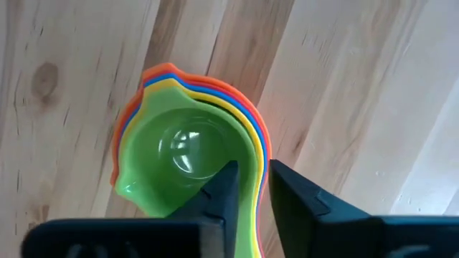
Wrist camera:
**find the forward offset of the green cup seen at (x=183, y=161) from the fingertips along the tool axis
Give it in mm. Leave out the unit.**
21

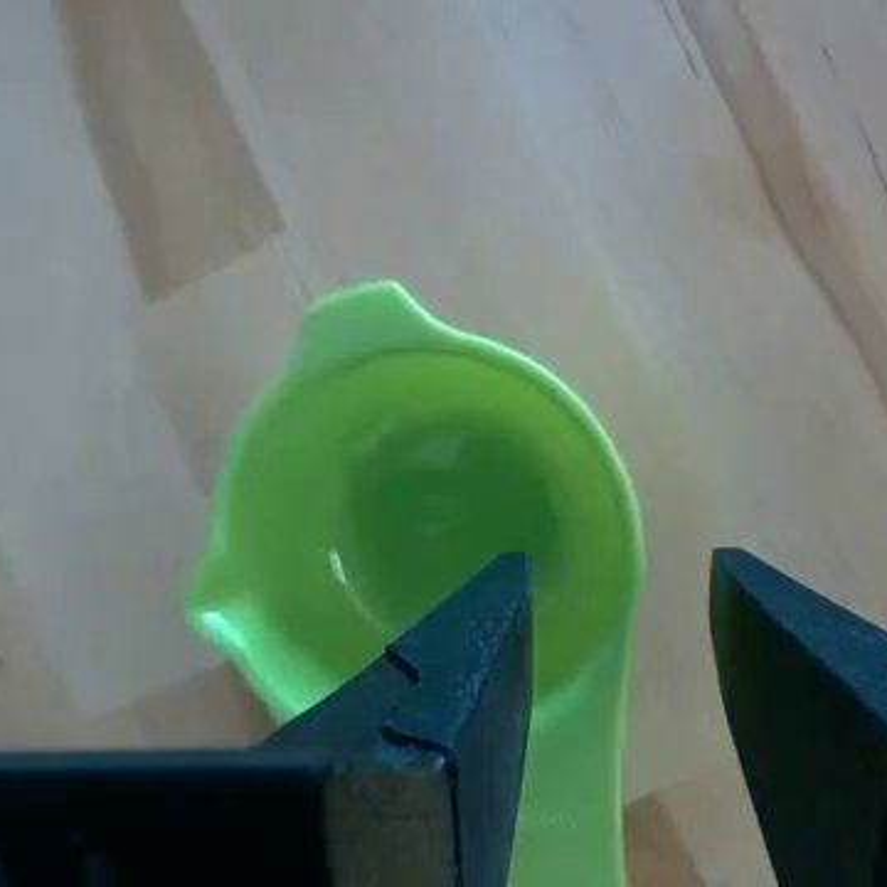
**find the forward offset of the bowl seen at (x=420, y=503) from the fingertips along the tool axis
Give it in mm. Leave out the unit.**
35

